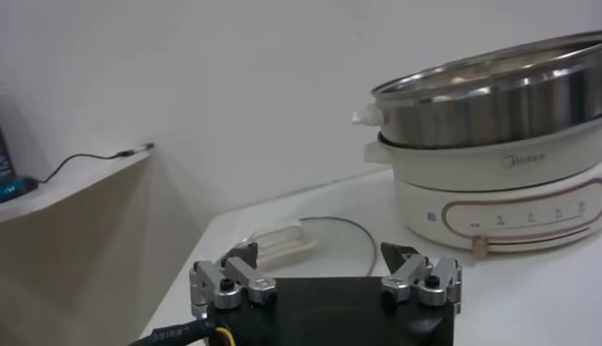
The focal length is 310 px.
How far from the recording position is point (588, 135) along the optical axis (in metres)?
0.315

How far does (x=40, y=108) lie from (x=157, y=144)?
284 millimetres

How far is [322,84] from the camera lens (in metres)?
0.711

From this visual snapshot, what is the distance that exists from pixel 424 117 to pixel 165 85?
1.965ft

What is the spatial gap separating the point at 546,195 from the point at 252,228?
504 millimetres

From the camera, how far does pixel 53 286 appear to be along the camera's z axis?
87.0cm

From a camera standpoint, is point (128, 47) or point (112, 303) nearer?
point (128, 47)

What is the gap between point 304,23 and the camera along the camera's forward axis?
674mm

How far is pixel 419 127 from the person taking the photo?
375mm

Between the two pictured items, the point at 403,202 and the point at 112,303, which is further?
the point at 112,303

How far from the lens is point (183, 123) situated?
0.739 m

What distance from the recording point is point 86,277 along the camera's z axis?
2.828 ft

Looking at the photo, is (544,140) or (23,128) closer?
(544,140)

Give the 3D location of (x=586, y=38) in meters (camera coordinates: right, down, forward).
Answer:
(0.373, -0.182, 0.405)

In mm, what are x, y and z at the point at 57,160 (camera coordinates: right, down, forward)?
(-619, -39, 768)

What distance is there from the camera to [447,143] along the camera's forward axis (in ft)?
1.166

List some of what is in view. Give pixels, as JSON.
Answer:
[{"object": "glass lid", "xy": [314, 246]}]

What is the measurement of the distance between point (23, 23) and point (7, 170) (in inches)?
13.13
